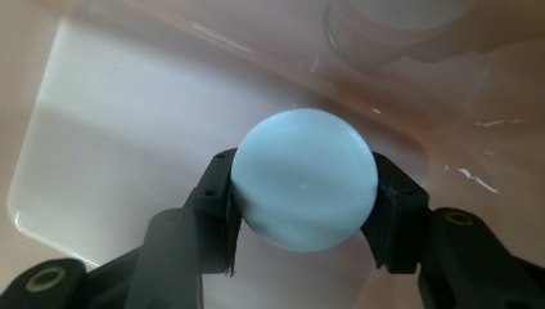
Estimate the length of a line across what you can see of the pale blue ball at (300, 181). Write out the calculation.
Real span ≈ 4.1 cm
Endpoints: (235, 200), (374, 160)
Apparent span = √((374 - 235)² + (200 - 160)²) = 145 px
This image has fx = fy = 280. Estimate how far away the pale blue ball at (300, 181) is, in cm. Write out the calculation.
Distance = focal length × real span / apparent span = 280 × 4.1 / 145 = 7.9 cm
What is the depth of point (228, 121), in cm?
14.4
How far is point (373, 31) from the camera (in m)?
0.131
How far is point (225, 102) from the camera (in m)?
0.142
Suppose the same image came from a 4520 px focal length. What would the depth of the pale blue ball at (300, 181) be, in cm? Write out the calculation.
Distance = focal length × real span / apparent span = 4520 × 4.1 / 145 = 127.8 cm
